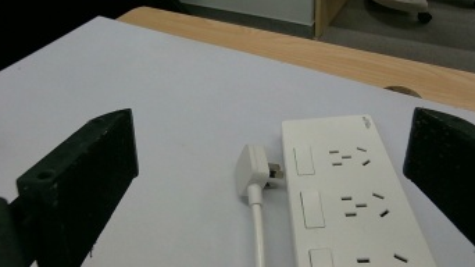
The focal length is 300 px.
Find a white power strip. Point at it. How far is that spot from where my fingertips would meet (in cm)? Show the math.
Where the fingertips would meet: pixel (266, 117), depth ≈ 11.2 cm
White power strip: pixel (356, 228), depth ≈ 20.7 cm
Ahead = object depth − fingertip depth = 20.7 − 11.2 = 9.5 cm
Right of the fingertips ≈ 7.0 cm
Down from the fingertips ≈ 8.2 cm
Straight-line distance = √(ahead² + right² + down²) = √(9.5² + 7.0² + 8.2²) = 14.4 cm
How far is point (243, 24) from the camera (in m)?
1.740
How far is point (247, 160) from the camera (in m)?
0.252
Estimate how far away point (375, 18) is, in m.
1.693
